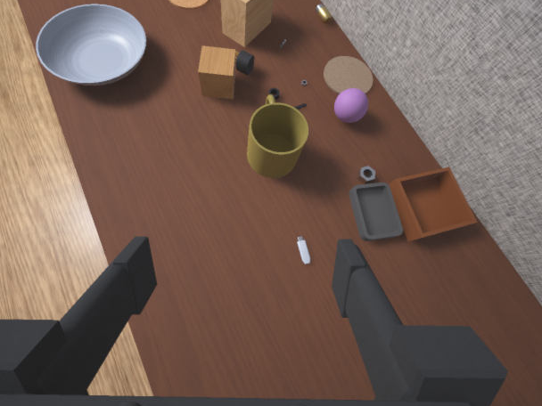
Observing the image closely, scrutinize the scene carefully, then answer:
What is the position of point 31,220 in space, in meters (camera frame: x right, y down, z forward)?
(-0.880, 0.068, 0.965)

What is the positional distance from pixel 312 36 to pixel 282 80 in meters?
0.137

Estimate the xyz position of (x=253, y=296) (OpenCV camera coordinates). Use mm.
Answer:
(-27, 140, 394)

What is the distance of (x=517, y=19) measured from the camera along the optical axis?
0.564 meters

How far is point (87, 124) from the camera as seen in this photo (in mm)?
450

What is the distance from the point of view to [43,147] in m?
1.060

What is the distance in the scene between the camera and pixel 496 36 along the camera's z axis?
60.4 centimetres

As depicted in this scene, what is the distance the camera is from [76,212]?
39.16 inches

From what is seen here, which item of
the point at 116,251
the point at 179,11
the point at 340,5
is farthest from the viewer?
the point at 340,5

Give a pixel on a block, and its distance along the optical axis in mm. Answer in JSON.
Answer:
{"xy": [217, 72], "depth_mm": 448}

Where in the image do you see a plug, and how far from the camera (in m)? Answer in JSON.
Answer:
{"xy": [303, 250], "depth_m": 0.421}

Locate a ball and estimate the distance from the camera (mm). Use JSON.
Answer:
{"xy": [351, 105], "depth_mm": 467}

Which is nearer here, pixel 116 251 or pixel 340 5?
pixel 116 251

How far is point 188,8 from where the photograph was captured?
22.00 inches

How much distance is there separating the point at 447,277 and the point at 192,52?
23.88 inches

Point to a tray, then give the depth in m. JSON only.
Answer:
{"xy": [375, 211], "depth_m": 0.461}

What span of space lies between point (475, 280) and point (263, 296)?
0.348 meters

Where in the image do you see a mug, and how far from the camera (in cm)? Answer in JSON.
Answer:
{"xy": [275, 136], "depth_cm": 48.3}

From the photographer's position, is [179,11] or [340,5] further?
[340,5]

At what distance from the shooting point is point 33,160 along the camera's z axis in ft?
3.404

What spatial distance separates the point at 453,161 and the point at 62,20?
38.75 inches

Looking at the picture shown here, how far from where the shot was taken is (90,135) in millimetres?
444

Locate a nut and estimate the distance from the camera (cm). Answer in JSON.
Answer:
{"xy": [369, 172], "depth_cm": 47.9}
